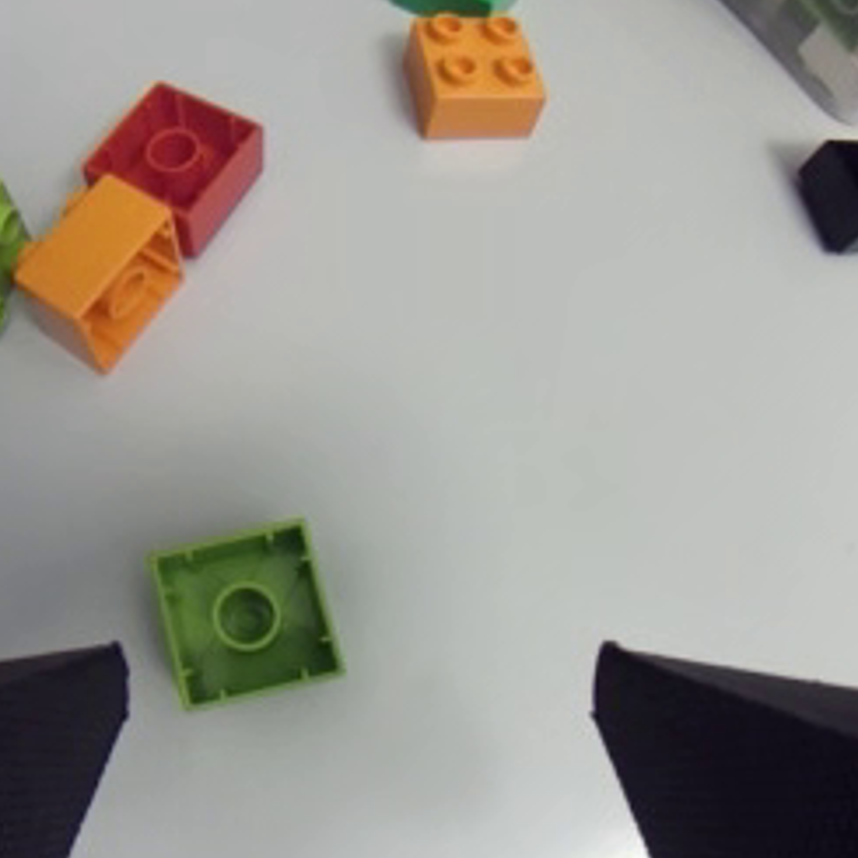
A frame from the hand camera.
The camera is 174 mm above the table.
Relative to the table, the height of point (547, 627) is 0 mm.
